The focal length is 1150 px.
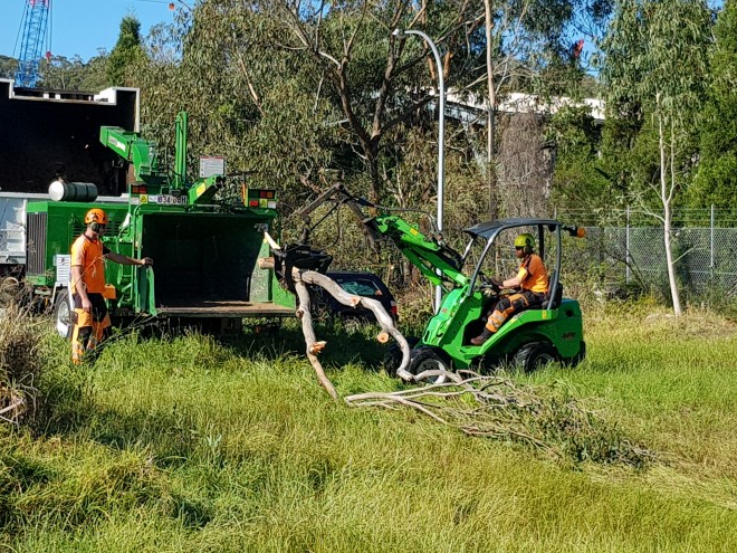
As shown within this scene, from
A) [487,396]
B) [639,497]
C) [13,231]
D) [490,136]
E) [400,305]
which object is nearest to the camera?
[639,497]

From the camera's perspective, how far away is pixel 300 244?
13.1m

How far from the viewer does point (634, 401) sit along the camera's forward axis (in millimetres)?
12295

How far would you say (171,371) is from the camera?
40.5 ft

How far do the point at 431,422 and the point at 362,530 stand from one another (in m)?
3.54

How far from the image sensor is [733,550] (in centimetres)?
708

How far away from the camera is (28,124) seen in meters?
17.3

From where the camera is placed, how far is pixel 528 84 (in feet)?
109

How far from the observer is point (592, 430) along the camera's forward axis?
9.69 meters

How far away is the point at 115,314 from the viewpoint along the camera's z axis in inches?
527

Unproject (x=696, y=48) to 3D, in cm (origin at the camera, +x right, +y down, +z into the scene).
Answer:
(664, -462, 2344)

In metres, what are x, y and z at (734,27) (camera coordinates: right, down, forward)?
(9.21, -6.28, 29.18)

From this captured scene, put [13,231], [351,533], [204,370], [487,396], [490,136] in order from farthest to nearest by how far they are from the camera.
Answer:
[490,136] > [13,231] > [204,370] > [487,396] > [351,533]

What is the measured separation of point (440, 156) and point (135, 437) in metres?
14.1

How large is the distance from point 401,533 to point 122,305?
728 centimetres

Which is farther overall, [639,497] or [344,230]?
[344,230]

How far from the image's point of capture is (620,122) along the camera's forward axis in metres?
33.7

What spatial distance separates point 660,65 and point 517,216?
5.49 metres

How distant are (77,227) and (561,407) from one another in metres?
7.32

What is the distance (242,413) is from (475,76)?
2559 cm

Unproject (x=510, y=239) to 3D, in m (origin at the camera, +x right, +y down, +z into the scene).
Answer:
(3.11, -0.81, 25.24)

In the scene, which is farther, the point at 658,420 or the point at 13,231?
the point at 13,231

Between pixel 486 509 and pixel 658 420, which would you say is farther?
pixel 658 420
